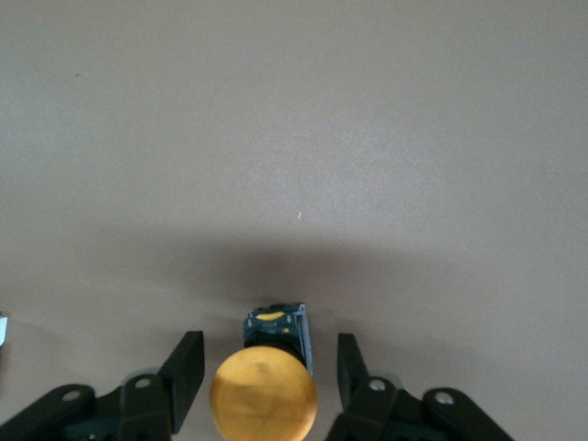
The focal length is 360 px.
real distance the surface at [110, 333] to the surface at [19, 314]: 56 mm
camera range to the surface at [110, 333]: 206 mm
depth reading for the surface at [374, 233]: 199 mm
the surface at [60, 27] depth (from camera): 205 mm
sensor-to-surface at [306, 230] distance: 200 mm
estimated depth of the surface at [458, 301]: 197 mm
